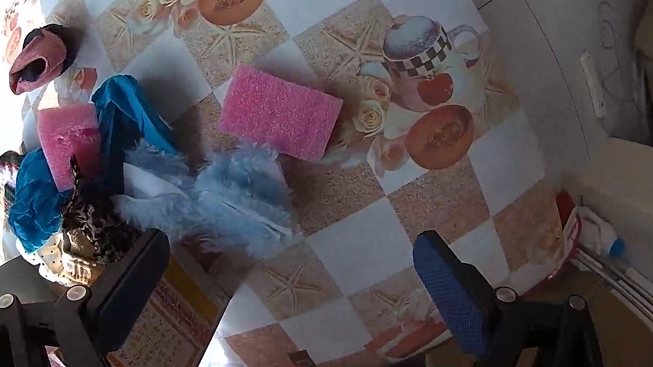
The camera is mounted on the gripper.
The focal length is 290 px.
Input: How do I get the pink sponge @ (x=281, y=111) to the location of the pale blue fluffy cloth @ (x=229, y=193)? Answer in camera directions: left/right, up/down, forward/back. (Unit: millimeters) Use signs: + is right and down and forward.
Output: -32, +49, -3
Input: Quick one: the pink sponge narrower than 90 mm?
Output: Yep
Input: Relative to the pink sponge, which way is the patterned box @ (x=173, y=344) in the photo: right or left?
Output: left
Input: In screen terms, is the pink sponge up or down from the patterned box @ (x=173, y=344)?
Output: up
